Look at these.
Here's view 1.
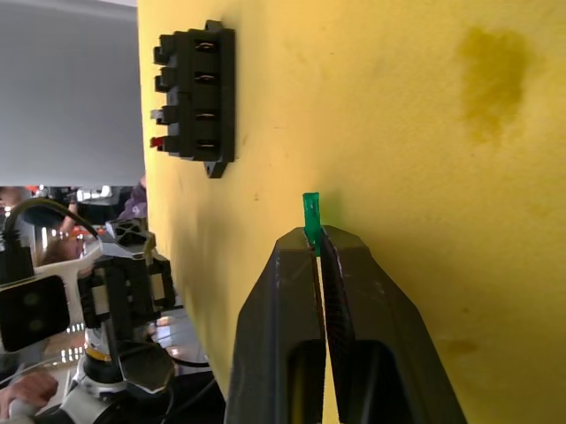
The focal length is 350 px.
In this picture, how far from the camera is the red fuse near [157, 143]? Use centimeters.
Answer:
~17.9 cm
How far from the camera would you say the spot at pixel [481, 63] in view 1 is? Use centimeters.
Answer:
~6.2 cm
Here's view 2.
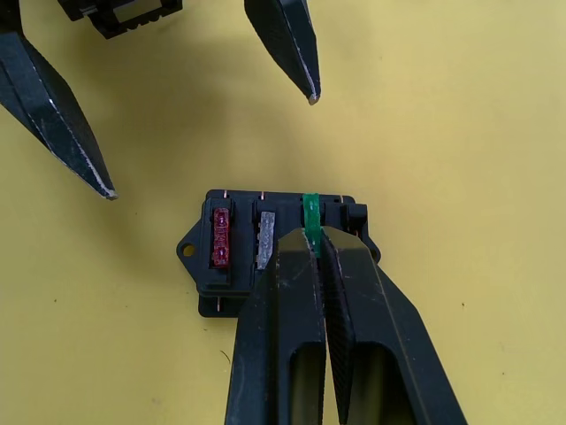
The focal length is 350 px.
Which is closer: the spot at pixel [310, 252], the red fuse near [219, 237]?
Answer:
The spot at pixel [310, 252]
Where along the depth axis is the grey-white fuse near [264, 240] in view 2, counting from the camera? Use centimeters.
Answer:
~13.0 cm
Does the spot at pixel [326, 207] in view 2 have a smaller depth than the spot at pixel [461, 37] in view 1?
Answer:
No
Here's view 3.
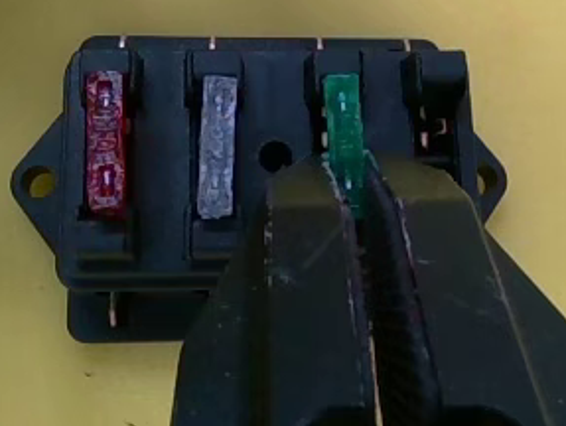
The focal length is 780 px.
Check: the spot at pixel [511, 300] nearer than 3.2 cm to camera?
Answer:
No
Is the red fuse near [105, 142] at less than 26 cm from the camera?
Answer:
Yes
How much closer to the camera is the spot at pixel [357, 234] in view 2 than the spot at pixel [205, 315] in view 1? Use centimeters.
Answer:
12.5 cm
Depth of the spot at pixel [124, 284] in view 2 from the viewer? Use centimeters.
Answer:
~13.8 cm
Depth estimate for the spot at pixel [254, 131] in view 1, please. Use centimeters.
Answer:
~15.4 cm
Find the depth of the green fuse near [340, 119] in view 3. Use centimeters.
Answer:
~11.1 cm
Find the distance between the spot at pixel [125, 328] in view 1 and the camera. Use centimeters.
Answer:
~23.1 cm
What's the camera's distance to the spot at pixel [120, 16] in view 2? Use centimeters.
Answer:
~12.8 cm
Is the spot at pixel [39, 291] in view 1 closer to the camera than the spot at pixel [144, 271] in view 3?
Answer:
No
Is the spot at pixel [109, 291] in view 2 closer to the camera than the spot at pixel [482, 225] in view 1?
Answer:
No
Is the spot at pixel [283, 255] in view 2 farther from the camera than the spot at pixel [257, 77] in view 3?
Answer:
No
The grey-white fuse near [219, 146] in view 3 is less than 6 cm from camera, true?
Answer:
No
